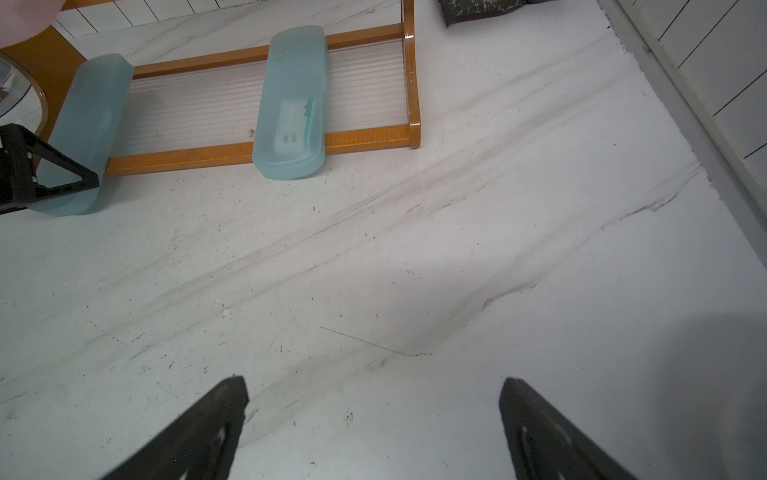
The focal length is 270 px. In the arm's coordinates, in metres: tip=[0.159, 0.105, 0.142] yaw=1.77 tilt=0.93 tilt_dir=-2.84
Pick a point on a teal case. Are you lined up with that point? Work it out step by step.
Teal case: at (289, 144)
Spot straight below the gripper: (398, 387)
Offset right in the image ≈ -0.106 m
Offset up in the image ≈ 0.211 m
Image right, in the arm's axes = (cos(yaw), sin(yaw)) = (cos(1.77), sin(1.77)) = (-0.198, 0.980)
Image up, in the arm's axes = (-sin(yaw), cos(yaw)) = (-0.980, -0.198)
Move = offset right · image right + offset up · image up = -0.106 · (-0.198, 0.980) + 0.211 · (-0.980, -0.198) = (-0.186, -0.146) m
Goal = tip + move = (0.159, 0.105) + (-0.186, -0.146) = (-0.027, -0.041) m
Length of the move = √((-0.186)² + (-0.146)²) = 0.236 m
Lined up (within 0.02 m)? 0.236 ≥ 0.02, so no
